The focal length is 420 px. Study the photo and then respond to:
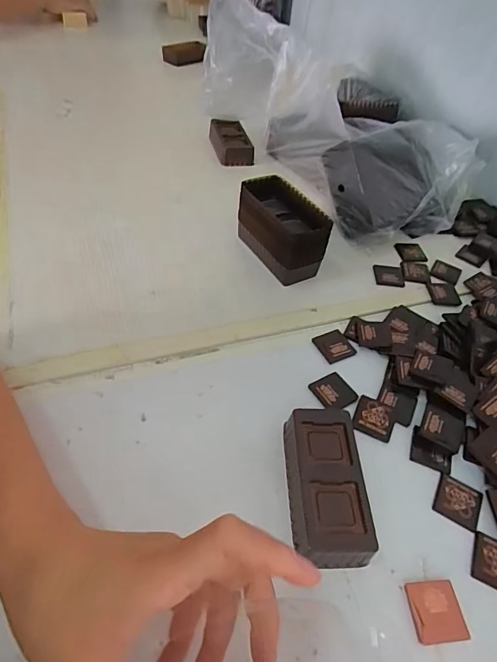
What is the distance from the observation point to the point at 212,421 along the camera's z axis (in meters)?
0.359

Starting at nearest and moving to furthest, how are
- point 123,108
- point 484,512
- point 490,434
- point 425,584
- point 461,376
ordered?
point 425,584
point 484,512
point 490,434
point 461,376
point 123,108

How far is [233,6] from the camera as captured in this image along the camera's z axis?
0.641 metres

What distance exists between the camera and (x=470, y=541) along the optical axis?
31.4 cm

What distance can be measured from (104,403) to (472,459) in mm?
318

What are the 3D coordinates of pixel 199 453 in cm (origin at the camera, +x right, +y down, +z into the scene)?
(-4.0, 10.0, 34.4)

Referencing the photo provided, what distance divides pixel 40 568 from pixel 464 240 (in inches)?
23.59

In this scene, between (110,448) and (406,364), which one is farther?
(406,364)

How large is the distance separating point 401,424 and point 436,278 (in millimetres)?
230

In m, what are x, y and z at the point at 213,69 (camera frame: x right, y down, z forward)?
(-0.053, -0.396, 0.636)

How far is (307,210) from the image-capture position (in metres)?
0.478

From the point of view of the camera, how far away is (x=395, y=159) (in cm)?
53.9

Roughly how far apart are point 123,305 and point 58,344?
7.9cm

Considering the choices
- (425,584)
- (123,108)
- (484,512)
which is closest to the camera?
(425,584)

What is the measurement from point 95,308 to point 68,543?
10.52 inches

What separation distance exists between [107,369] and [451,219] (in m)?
0.502

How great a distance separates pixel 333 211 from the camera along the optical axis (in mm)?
558

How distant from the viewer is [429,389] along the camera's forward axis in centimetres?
39.1

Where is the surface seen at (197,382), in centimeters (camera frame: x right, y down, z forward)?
(-4.6, 4.7, 38.1)

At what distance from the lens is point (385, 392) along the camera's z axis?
391 mm

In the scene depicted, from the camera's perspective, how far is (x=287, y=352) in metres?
0.418

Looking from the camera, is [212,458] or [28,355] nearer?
[212,458]

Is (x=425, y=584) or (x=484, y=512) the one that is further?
(x=484, y=512)
